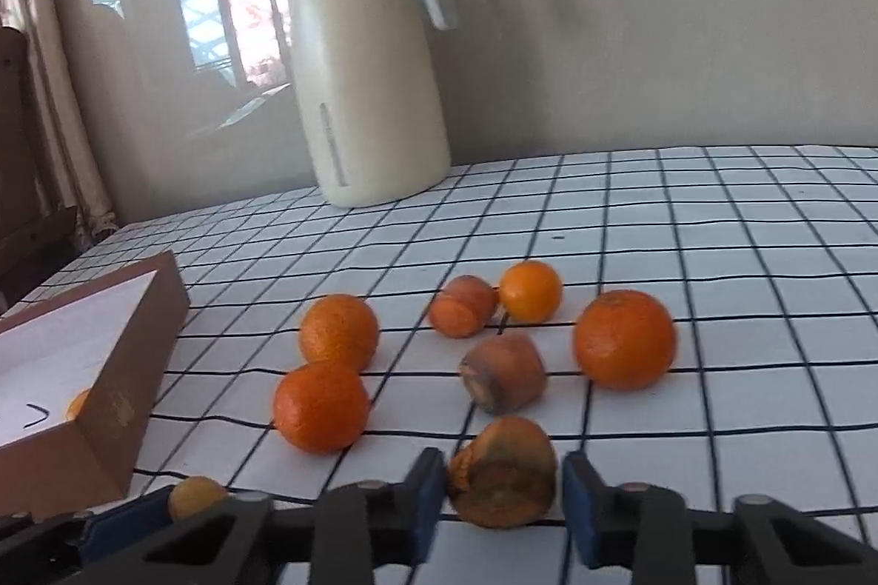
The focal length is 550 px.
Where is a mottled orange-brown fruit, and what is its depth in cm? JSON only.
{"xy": [626, 342], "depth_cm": 20.7}
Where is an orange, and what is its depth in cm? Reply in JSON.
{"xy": [338, 329], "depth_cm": 24.5}
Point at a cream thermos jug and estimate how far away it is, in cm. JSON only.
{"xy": [367, 95], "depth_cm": 44.5}
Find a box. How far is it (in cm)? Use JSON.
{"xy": [46, 366], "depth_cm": 33.0}
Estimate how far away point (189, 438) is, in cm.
23.9
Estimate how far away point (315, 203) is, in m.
0.551
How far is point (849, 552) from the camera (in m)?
0.066
